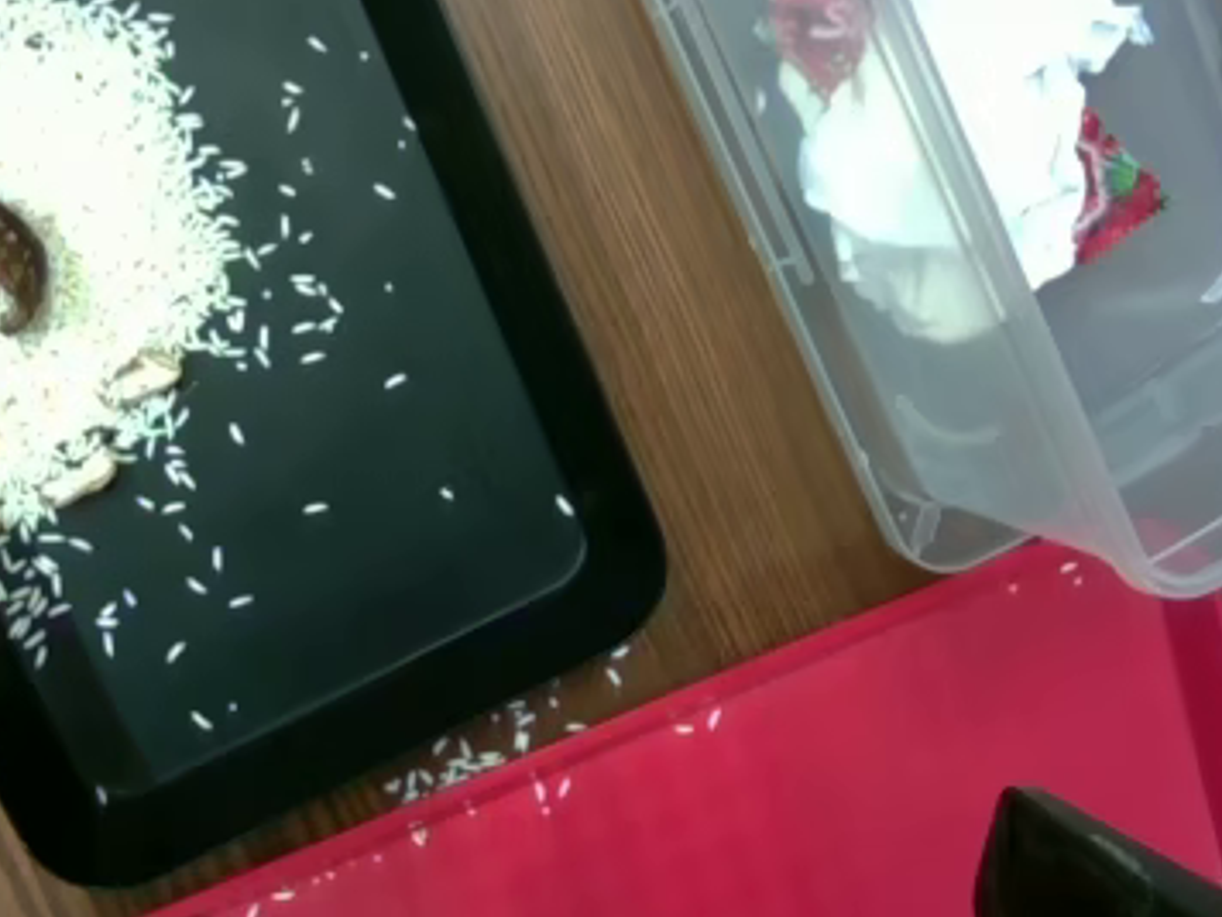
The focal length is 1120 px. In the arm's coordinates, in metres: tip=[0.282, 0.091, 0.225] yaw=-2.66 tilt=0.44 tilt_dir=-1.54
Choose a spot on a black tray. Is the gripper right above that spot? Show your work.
Black tray: pixel (434, 602)
Where the gripper would land: (280, 512)
Gap right in the image ~ 0.046 m
Gap up in the image ~ -0.029 m
Image right, in the arm's axes = (cos(yaw), sin(yaw)) = (cos(-2.66), sin(-2.66)) = (-0.886, -0.463)
Image up, in the arm's axes = (-sin(yaw), cos(yaw)) = (0.463, -0.886)
Move = gap right * image right + gap up * image up = 0.046 * (-0.886, -0.463) + (-0.029) * (0.463, -0.886) = (-0.054, 0.004) m
New position = tip + move = (0.282, 0.091) + (-0.054, 0.004) = (0.228, 0.095) m
Distance to move = sqrt((-0.054)**2 + 0.004**2) = 0.054 m
Lined up (within 0.02 m)? 0.054 >= 0.02, so no
